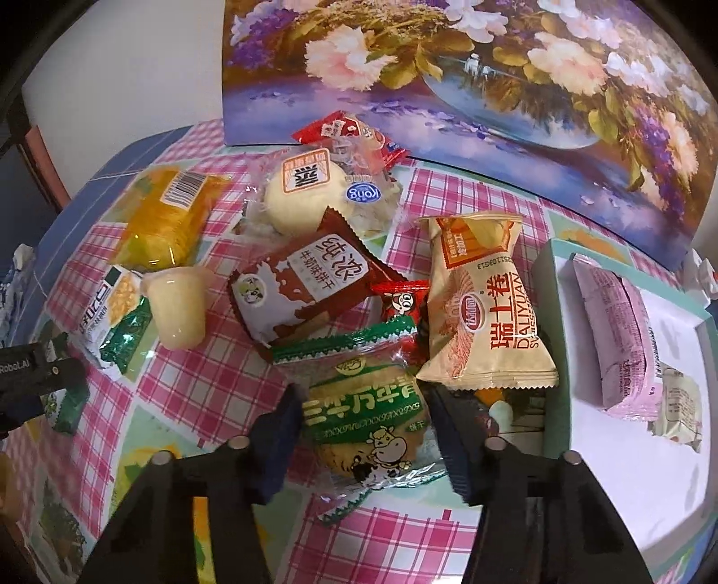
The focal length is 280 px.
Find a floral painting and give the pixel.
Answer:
(493, 67)

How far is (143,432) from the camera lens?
11.0 cm

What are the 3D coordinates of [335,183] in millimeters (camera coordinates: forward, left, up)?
(143, 16, 75)

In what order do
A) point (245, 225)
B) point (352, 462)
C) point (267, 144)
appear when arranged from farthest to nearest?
point (267, 144) > point (245, 225) > point (352, 462)

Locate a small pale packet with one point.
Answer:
(679,404)

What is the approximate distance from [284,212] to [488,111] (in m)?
0.194

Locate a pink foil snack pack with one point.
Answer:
(615, 332)

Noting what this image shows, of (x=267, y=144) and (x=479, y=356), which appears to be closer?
(x=479, y=356)

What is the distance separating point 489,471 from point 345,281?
3.90 inches

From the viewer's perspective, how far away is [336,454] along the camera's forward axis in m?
0.094

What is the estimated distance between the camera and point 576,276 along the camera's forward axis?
0.477 feet

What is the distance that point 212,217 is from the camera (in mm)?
191

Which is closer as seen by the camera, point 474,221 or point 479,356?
point 479,356

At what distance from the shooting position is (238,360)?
0.135m

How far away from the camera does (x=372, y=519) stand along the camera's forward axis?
3.81 inches

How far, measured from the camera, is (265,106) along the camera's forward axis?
0.710 ft

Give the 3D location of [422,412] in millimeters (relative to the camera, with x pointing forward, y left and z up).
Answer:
(101, -23, -37)

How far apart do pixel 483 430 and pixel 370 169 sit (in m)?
0.150

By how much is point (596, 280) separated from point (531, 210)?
10.1cm

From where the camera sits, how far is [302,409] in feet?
0.333

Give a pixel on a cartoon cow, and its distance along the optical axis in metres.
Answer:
(390,449), 0.094 metres
